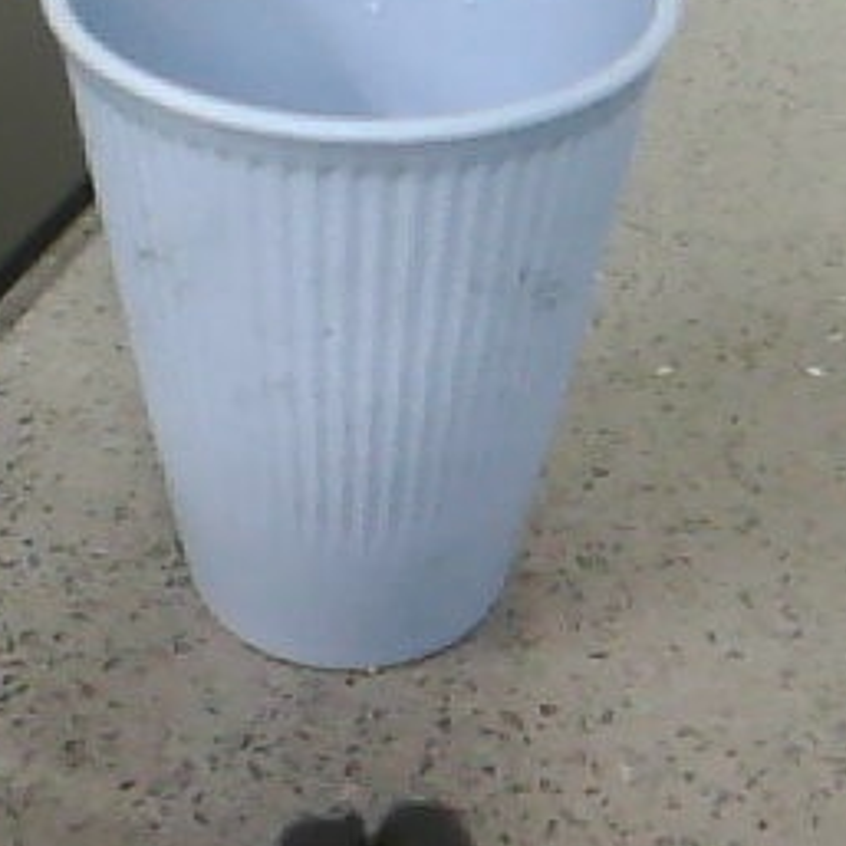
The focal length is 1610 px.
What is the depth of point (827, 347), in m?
0.33
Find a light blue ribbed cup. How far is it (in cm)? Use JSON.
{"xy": [360, 70], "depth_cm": 25.7}
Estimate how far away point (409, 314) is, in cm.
20.2
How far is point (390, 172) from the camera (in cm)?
18.6
